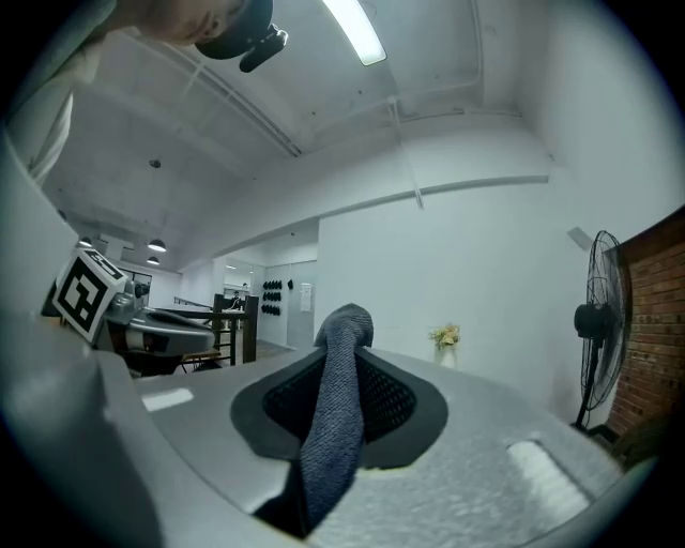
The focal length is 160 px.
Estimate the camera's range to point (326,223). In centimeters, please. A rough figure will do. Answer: 163 cm
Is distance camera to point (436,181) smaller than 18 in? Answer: no
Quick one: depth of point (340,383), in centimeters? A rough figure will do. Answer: 8 cm
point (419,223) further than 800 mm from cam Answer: yes
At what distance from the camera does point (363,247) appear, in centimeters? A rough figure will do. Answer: 138 cm
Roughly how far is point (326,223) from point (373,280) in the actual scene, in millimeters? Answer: 784 mm
